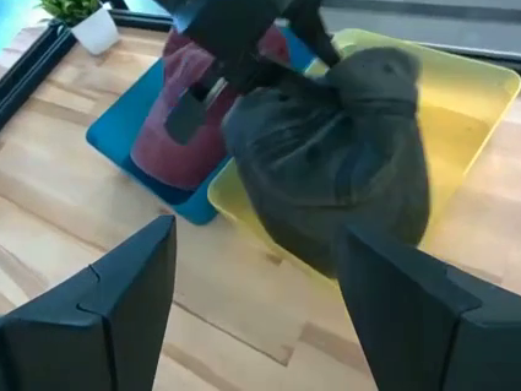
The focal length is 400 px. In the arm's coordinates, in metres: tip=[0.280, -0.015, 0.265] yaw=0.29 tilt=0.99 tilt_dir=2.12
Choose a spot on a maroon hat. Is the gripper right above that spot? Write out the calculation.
Maroon hat: at (180, 163)
Going straight down, the gripper lands at: (359, 368)
Gap right in the image ≈ -0.150 m
Gap up in the image ≈ 0.206 m
Image right, in the arm's axes = (cos(yaw), sin(yaw)) = (cos(0.29), sin(0.29)) = (0.958, 0.286)
Image up, in the arm's axes = (-sin(yaw), cos(yaw)) = (-0.286, 0.958)
Move = gap right · image right + gap up · image up = -0.150 · (0.958, 0.286) + 0.206 · (-0.286, 0.958) = (-0.203, 0.154) m
New position = tip + move = (0.280, -0.015) + (-0.203, 0.154) = (0.077, 0.139) m
Length of the move = √((-0.203)² + 0.154²) = 0.255 m
Lined up (within 0.02 m)? 0.255 ≥ 0.02, so no
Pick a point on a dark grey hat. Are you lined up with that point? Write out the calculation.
Dark grey hat: at (349, 152)
Going straight down, the gripper lands at: (359, 368)
Gap right in the image ≈ 0.027 m, ignoring height (the point only appears left of the landing spot because of the viewpoint)
Gap up in the image ≈ 0.112 m
Image right, in the arm's axes = (cos(yaw), sin(yaw)) = (cos(0.29), sin(0.29)) = (0.958, 0.286)
Image up, in the arm's axes = (-sin(yaw), cos(yaw)) = (-0.286, 0.958)
Move = gap right · image right + gap up · image up = 0.027 · (0.958, 0.286) + 0.112 · (-0.286, 0.958) = (-0.006, 0.115) m
New position = tip + move = (0.280, -0.015) + (-0.006, 0.115) = (0.274, 0.100) m
Length of the move = √((-0.006)² + 0.115²) = 0.115 m
Lined up (within 0.02 m)? 0.115 ≥ 0.02, so no
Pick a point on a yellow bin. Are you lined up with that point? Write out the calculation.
Yellow bin: at (475, 94)
Going straight down, the gripper lands at: (359, 368)
Gap right in the image ≈ 0.157 m
Gap up in the image ≈ 0.241 m
Image right, in the arm's axes = (cos(yaw), sin(yaw)) = (cos(0.29), sin(0.29)) = (0.958, 0.286)
Image up, in the arm's axes = (-sin(yaw), cos(yaw)) = (-0.286, 0.958)
Move = gap right · image right + gap up · image up = 0.157 · (0.958, 0.286) + 0.241 · (-0.286, 0.958) = (0.081, 0.276) m
New position = tip + move = (0.280, -0.015) + (0.081, 0.276) = (0.361, 0.261) m
Length of the move = √(0.081² + 0.276²) = 0.288 m
Lined up (within 0.02 m)? 0.288 ≥ 0.02, so no
